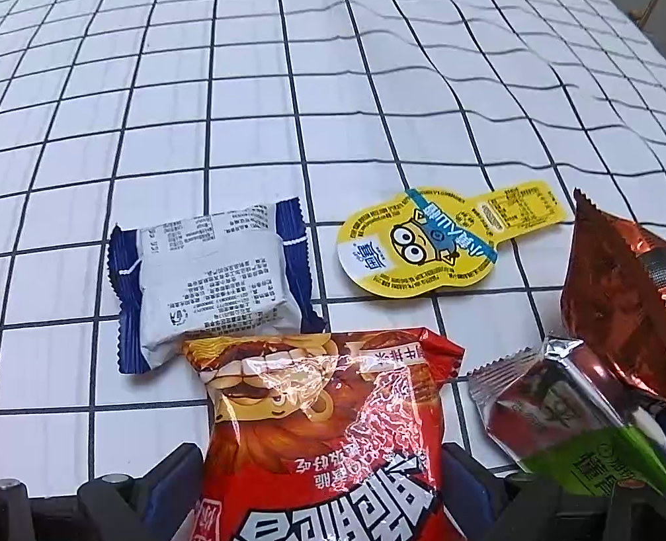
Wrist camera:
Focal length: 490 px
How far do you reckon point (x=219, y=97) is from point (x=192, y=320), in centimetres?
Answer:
14.5 cm or so.
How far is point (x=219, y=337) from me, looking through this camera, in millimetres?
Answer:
162 mm or so.
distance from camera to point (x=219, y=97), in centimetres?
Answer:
Roughly 25.7 cm from the viewpoint.
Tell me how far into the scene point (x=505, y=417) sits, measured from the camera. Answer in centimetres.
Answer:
Maybe 16.0 cm.
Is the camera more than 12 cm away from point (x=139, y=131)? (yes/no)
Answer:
yes
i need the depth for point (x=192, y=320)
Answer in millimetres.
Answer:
168 mm, roughly.
